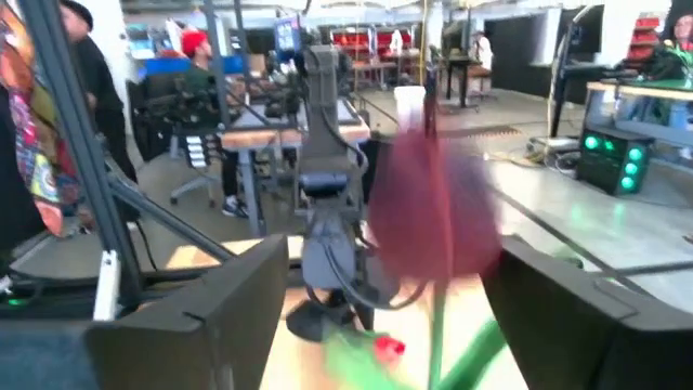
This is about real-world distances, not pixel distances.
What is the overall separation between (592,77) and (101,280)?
4.035 m

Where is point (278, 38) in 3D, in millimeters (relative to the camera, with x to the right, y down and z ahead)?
(-610, -1429, 3239)

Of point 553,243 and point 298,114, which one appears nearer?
point 298,114

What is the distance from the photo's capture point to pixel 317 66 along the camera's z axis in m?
0.489

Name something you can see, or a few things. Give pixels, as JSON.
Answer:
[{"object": "red cap", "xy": [194, 41]}]

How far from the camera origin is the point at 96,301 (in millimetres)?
539

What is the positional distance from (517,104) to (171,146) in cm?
504.3

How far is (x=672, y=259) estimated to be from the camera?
2.039 m

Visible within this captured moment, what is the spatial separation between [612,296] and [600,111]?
3949mm

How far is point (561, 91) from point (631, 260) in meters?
2.140

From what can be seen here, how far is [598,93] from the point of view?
3.200m

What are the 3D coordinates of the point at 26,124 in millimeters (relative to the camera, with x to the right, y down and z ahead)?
(-2237, -480, 2439)

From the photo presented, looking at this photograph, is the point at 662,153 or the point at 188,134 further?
the point at 662,153

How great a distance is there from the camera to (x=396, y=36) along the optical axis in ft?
17.590

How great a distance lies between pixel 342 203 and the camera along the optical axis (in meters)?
0.408

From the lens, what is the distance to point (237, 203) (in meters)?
2.745

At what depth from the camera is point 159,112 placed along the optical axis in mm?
1840

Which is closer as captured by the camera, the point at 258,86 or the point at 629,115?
the point at 258,86
